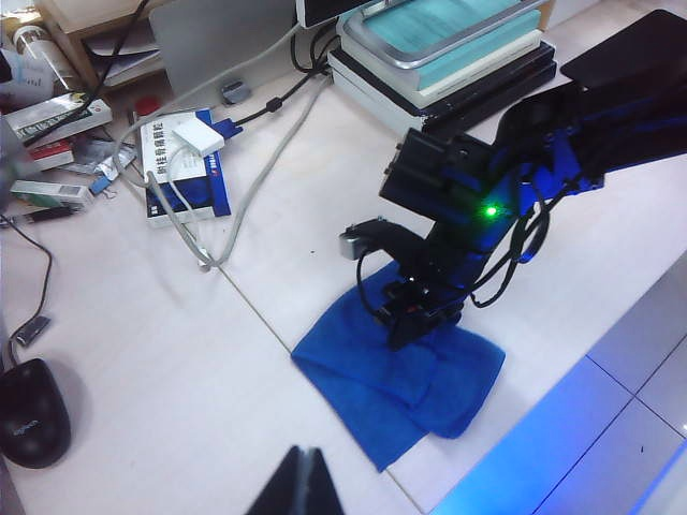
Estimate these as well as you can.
How far would my fingertips travel in a straight line to get to the blue rag located at (392, 397) in cm? Use a full sentence.

Measured at the fingertips, my distance to the blue rag located at (392, 397) is 41.0 centimeters.

